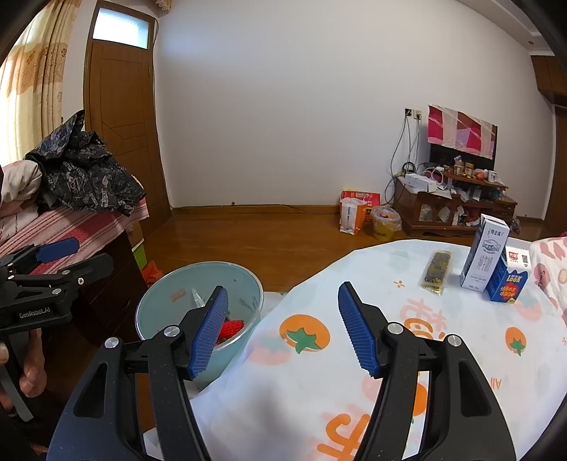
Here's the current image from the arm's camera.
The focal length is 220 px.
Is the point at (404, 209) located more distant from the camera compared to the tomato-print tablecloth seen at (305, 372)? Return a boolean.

true

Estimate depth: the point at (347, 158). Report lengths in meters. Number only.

1.839

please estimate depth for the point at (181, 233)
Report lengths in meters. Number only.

1.878

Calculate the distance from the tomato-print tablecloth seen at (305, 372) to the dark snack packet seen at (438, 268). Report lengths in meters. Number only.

0.295

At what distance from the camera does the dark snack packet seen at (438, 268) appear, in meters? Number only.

0.314

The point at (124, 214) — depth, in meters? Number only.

0.594

